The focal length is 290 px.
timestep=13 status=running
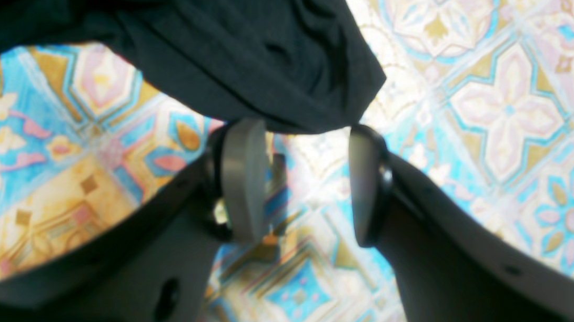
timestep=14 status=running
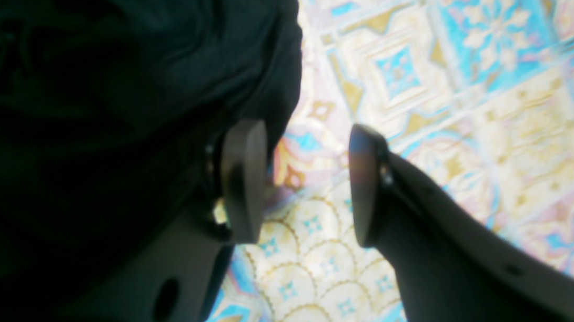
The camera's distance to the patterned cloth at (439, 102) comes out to 191 millimeters.
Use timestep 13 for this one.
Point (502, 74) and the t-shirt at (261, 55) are 161 millimeters apart.
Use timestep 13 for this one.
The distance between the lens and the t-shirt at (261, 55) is 161 millimeters.
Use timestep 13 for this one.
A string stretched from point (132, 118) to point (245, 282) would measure 109 millimeters.
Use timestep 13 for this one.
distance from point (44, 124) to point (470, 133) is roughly 246 millimeters
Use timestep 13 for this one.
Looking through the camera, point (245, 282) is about 162 millimeters away.
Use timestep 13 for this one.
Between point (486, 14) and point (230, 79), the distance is 175 millimeters.
